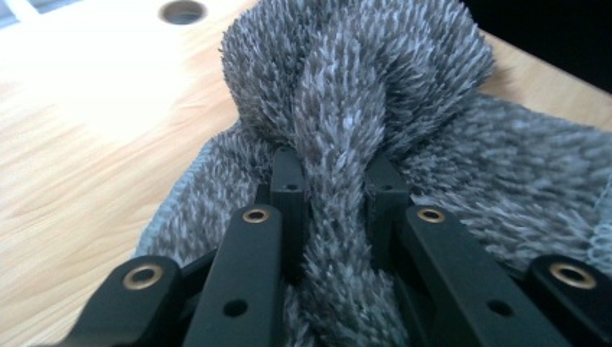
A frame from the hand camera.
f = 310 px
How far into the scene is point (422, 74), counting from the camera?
4 in from the camera.
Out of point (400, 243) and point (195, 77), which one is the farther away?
Point (195, 77) is the farther one.
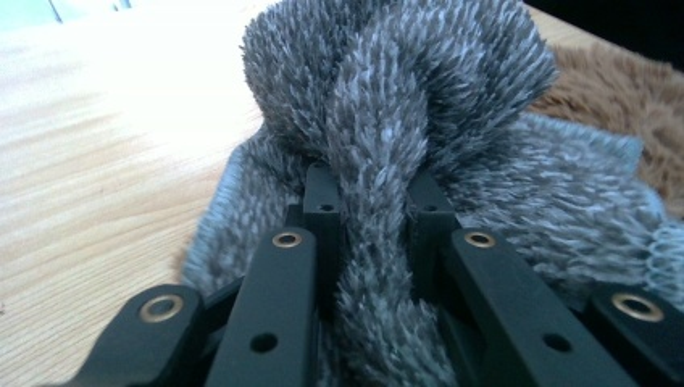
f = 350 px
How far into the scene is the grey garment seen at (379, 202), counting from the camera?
3 in from the camera.
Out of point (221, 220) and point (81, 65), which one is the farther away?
Point (81, 65) is the farther one.
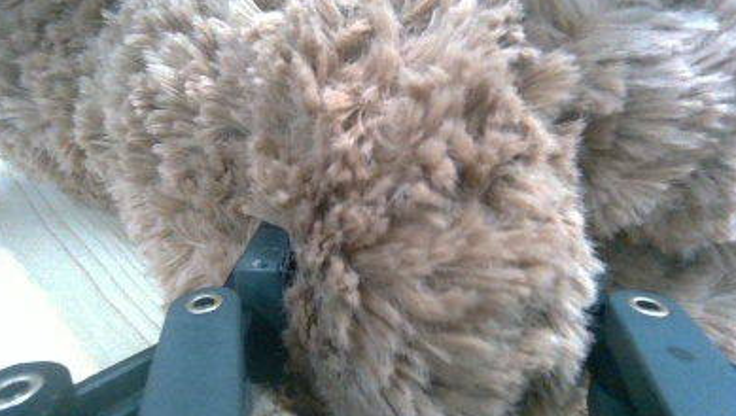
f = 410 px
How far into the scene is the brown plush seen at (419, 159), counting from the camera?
3 in from the camera.
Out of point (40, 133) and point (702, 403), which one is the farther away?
Point (40, 133) is the farther one.
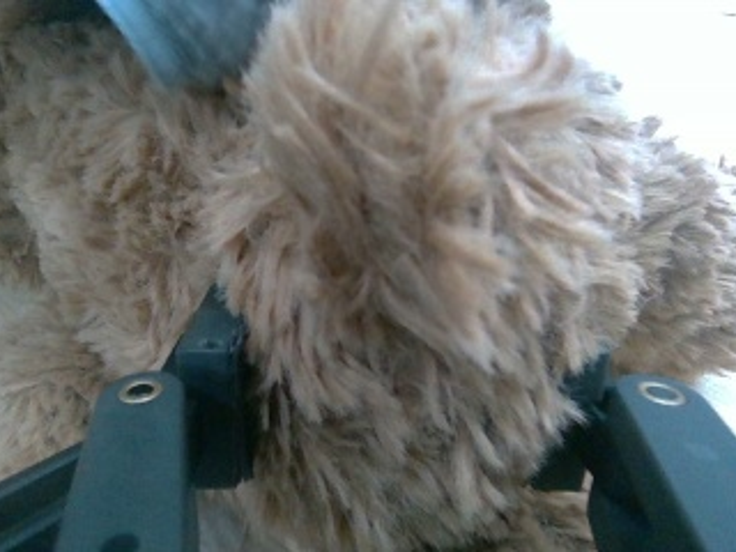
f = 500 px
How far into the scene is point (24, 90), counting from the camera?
4 in from the camera.
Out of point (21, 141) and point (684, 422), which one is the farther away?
Point (21, 141) is the farther one.
